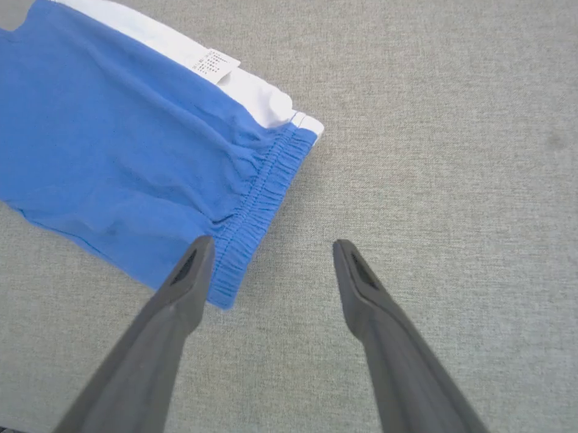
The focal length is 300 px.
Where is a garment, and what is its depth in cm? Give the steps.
Location: (138, 156)
Edge pixels: (67, 237), (177, 33)
Size in pixels = sqrt((177 - 67)^2 + (237 - 33)^2) = 232 px
True size ≈ 15.2 cm
Distance = focal length * true size / size in pixels = 300 * 15.2 / 232 = 19.7 cm
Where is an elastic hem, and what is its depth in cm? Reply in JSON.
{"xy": [238, 239], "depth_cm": 14.7}
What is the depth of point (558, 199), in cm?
16.0
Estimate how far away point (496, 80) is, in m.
0.181
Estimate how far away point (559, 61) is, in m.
0.179
